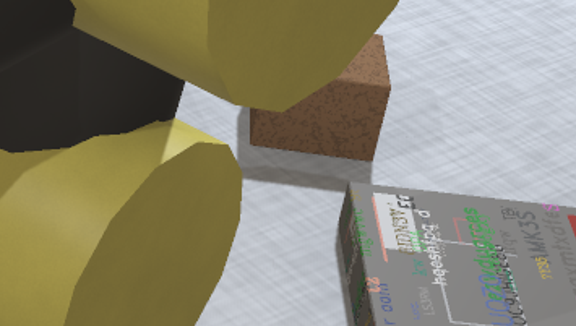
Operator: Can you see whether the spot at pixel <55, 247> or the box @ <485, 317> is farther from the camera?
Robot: the box @ <485, 317>
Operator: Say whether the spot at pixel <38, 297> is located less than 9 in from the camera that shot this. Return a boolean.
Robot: false
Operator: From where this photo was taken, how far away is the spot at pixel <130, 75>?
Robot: roughly 20.3 in
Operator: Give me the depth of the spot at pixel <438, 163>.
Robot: roughly 34.3 in
